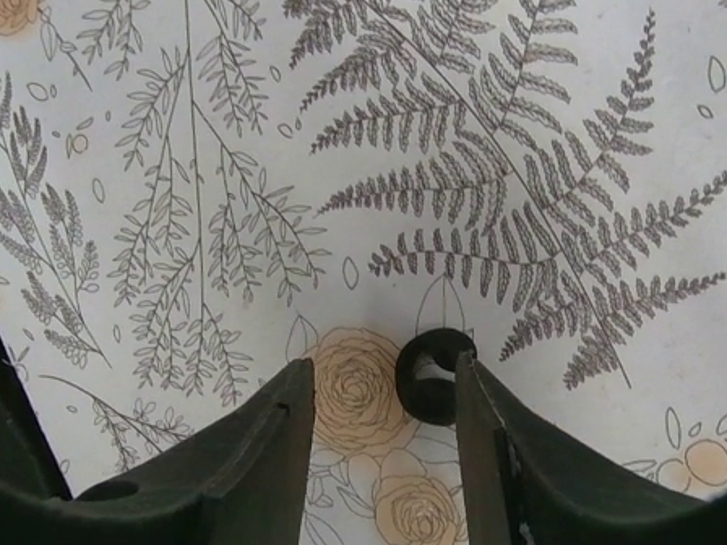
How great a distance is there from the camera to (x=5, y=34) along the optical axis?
0.714 ft

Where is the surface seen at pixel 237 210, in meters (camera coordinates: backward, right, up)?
(-0.197, -0.038, 0.019)

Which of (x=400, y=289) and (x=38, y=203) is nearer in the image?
(x=400, y=289)

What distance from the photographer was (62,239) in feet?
0.711

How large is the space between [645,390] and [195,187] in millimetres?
144

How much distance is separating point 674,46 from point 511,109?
0.043m

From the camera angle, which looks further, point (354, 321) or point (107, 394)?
point (107, 394)

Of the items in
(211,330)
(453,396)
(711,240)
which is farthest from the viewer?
(211,330)

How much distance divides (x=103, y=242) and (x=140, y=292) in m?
0.021

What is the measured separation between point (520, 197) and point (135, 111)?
12.3cm

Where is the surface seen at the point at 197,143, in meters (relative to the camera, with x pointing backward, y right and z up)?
(-0.199, -0.051, 0.040)

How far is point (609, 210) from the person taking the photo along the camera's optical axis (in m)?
0.165

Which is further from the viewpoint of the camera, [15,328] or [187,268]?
[15,328]

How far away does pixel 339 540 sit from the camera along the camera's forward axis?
195 mm

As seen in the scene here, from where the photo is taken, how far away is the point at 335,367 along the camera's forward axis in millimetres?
191

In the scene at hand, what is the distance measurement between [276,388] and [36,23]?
0.165m

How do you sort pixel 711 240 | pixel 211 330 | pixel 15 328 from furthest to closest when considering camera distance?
pixel 15 328 → pixel 211 330 → pixel 711 240

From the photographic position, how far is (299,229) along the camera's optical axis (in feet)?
0.628

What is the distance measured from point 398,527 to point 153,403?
89mm

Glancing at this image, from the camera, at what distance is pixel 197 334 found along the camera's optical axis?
8.04 inches

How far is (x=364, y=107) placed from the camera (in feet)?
0.599

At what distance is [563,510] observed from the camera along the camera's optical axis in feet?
0.201

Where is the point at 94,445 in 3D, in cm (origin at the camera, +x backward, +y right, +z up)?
(-21.9, -9.2, -5.9)
